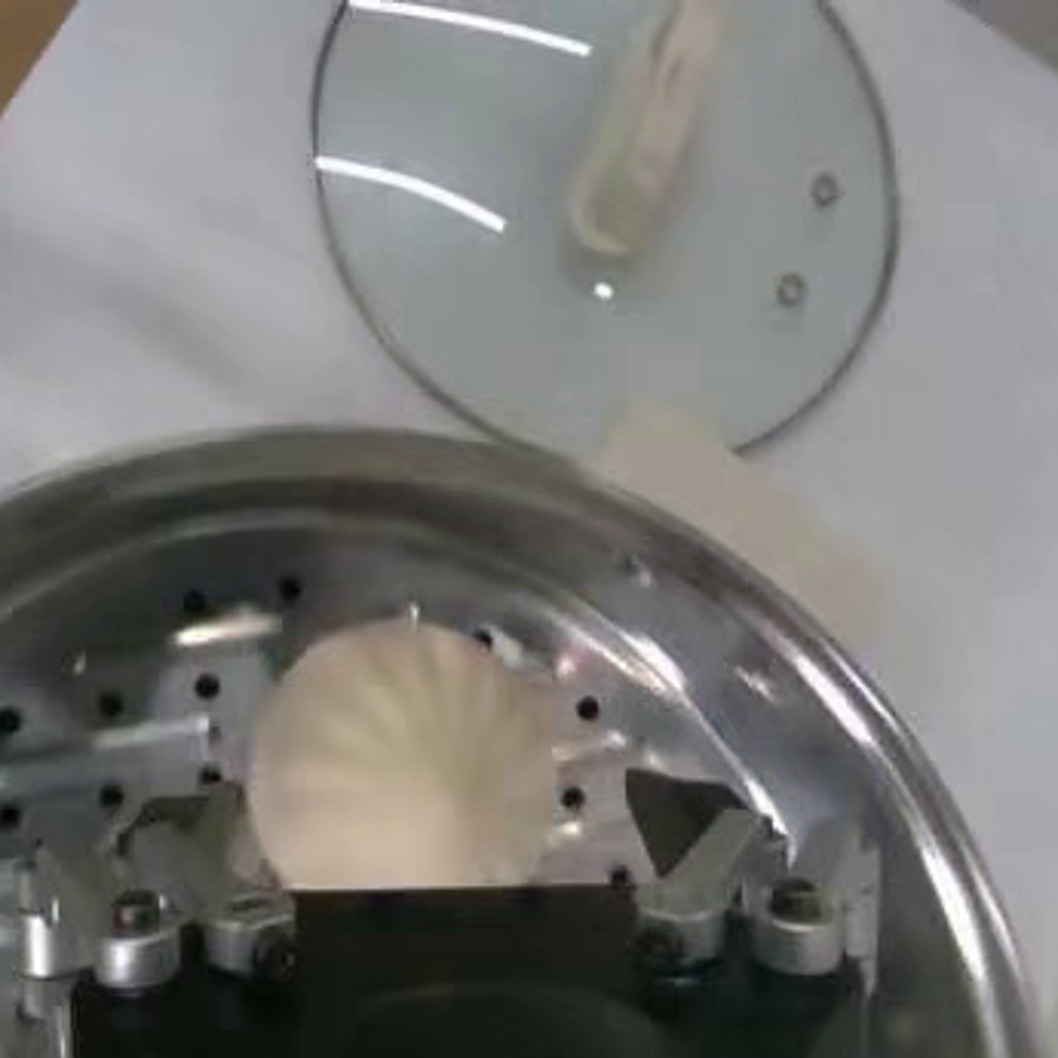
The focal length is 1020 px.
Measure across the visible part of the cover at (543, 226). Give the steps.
True span ≈ 26.8 cm
Edge pixels: (329, 226), (893, 226)
Apparent span = 893 - 329 = 564 px
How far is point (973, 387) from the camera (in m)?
0.489
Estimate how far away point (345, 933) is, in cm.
15.3
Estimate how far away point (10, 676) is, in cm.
24.5
